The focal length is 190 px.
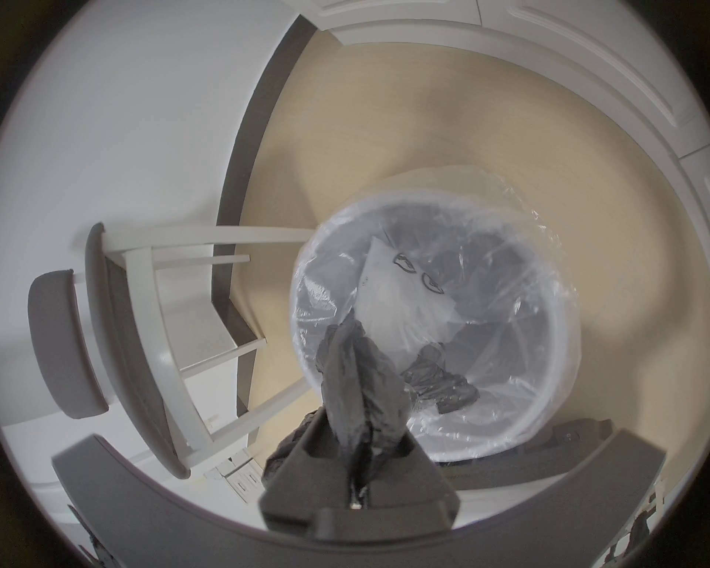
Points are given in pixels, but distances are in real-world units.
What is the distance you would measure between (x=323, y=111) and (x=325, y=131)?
0.066 metres

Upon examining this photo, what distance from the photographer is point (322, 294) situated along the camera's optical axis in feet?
0.624

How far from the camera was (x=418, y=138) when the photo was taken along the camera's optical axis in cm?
29.8

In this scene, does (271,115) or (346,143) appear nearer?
(346,143)

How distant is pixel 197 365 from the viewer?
46.5cm

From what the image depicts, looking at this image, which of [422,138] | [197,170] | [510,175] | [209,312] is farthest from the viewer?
[209,312]

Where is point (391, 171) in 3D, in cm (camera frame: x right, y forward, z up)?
(7.2, 34.0, 22.3)

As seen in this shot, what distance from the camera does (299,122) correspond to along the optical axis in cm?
43.6

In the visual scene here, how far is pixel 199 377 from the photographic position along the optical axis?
1.911 ft

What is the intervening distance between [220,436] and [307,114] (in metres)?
0.764

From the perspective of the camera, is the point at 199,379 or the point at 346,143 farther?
the point at 199,379

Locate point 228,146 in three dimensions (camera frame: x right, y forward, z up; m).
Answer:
(-0.412, 0.470, 0.450)

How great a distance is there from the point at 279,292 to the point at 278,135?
1.657 feet

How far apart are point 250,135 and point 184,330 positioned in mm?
742

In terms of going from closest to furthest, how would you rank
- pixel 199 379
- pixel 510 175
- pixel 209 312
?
pixel 510 175
pixel 199 379
pixel 209 312

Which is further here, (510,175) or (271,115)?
(271,115)

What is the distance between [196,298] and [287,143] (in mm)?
711

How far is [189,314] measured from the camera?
638 mm

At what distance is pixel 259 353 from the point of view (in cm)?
76.8

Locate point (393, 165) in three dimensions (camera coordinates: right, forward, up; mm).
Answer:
(75, 336, 233)

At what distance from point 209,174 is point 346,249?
0.653 metres

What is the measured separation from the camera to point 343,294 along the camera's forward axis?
7.87 inches

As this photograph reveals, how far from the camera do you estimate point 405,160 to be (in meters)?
0.321
